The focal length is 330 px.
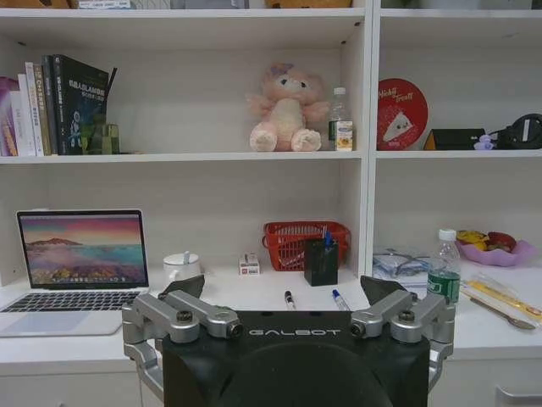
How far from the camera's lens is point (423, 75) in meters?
1.07

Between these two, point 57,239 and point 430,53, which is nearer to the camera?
point 57,239

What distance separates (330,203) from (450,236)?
1.586 ft

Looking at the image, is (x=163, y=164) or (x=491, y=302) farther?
(x=163, y=164)

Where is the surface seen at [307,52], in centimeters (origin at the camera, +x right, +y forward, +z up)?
(12.8, 104.8, 48.7)

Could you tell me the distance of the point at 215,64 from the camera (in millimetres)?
1045

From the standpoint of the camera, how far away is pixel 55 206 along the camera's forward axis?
109.8 cm

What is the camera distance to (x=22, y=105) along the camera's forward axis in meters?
0.87

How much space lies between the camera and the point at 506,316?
68.9 centimetres

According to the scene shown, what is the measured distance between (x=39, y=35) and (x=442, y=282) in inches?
47.30

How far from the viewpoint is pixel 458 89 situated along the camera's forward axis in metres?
1.08

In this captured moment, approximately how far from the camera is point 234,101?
3.499 feet

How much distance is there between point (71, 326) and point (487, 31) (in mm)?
1276

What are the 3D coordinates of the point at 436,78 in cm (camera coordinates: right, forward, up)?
(55.4, 107.5, 41.9)

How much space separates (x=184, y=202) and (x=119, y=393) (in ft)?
2.08

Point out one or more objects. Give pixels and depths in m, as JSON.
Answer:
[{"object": "bottle", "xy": [442, 268], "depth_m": 0.693}, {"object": "markers", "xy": [290, 300], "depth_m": 0.775}]

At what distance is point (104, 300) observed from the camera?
0.77m
